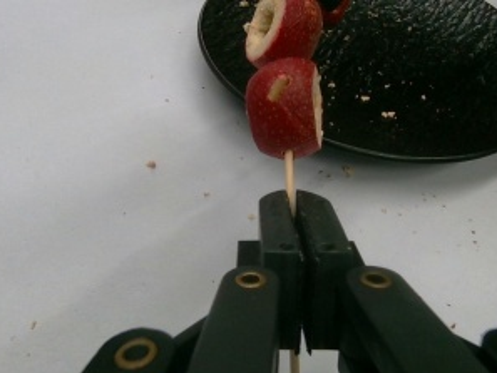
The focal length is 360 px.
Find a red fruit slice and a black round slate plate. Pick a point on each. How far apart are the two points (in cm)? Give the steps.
Red fruit slice: pixel (281, 96), depth: about 8.7 cm
Black round slate plate: pixel (432, 61), depth: about 23.1 cm
Difference across the image: about 12.5 cm
Depth difference = 23.1 - 8.7 = 14.4 cm
Distance = sqrt(difference across the image^2 + depth difference^2) = sqrt(12.5^2 + 14.4^2) = 19.1 cm
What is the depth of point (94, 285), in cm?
14.2
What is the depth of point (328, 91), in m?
0.204
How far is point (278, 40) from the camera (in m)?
0.097
